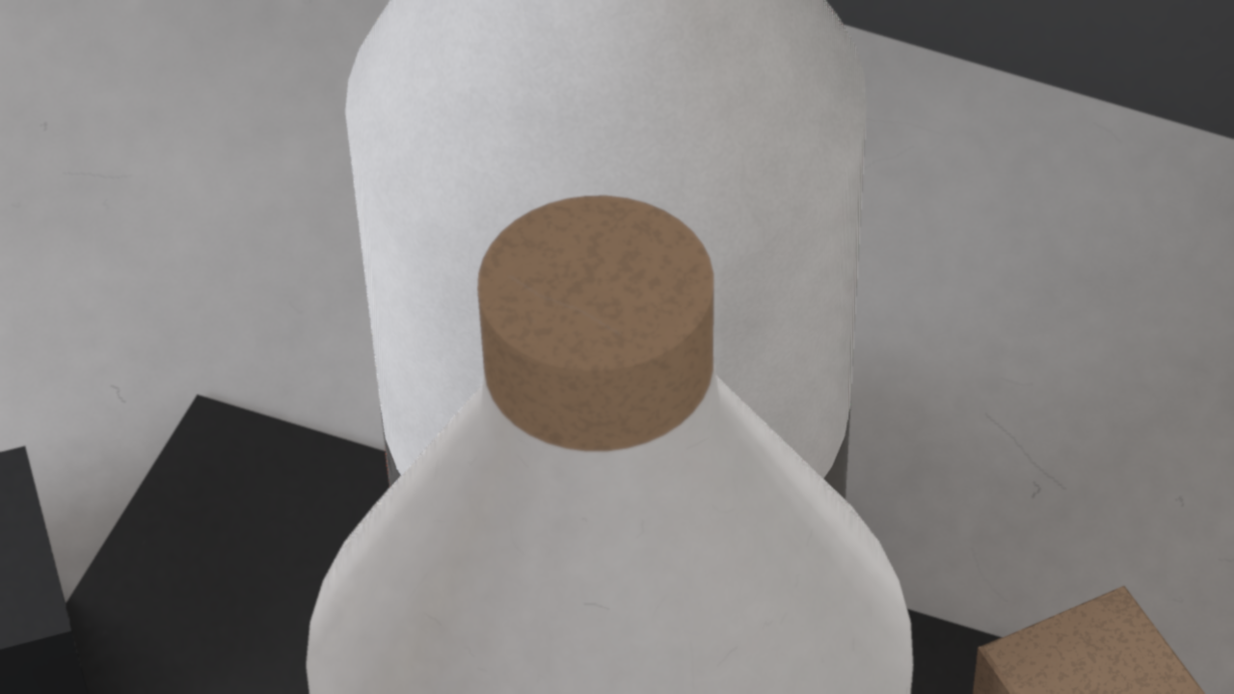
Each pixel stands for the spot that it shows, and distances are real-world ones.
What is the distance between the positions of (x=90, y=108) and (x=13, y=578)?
0.697 ft

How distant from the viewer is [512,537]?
0.415 metres

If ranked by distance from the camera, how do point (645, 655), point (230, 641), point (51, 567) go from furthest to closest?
point (230, 641), point (51, 567), point (645, 655)

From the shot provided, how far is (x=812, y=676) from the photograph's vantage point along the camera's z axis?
1.419 feet

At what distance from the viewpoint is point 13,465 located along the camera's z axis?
0.713 metres

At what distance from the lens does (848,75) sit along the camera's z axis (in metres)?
0.527

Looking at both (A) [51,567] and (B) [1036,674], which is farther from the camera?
(A) [51,567]

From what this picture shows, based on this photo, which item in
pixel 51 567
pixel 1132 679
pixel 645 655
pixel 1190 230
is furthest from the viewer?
pixel 1190 230

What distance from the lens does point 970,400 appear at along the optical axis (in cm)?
79.5

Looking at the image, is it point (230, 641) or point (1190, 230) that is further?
point (1190, 230)

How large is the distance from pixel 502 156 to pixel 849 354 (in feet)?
0.314

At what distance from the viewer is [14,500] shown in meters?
0.707

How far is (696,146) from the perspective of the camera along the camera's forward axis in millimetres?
500

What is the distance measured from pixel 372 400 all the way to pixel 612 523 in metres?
0.393

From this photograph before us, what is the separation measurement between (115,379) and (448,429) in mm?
386

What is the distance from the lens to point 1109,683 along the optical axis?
0.639 meters

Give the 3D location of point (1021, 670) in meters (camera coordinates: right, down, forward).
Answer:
(0.082, 0.066, 0.642)

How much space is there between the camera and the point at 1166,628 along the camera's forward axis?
74.7 cm

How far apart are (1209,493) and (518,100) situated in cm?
32.9

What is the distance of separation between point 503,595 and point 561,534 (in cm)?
1.3

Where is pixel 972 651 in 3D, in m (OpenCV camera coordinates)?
(0.083, 0.071, 0.741)

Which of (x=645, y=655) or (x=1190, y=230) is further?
(x=1190, y=230)

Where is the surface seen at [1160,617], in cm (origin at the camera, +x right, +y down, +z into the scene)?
(12.9, 6.4, 75.0)
